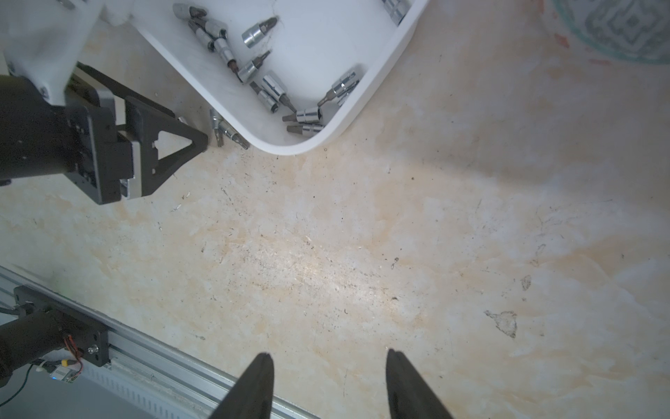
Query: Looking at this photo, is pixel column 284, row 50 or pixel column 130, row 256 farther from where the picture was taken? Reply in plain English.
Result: Of pixel column 284, row 50 and pixel column 130, row 256, the one with the larger depth is pixel column 130, row 256.
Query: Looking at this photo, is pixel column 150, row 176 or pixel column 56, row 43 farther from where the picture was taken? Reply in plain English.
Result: Of pixel column 150, row 176 and pixel column 56, row 43, the one with the larger depth is pixel column 150, row 176.
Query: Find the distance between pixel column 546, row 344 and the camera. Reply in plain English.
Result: From the viewpoint of this photo, pixel column 546, row 344 is 0.196 m away.
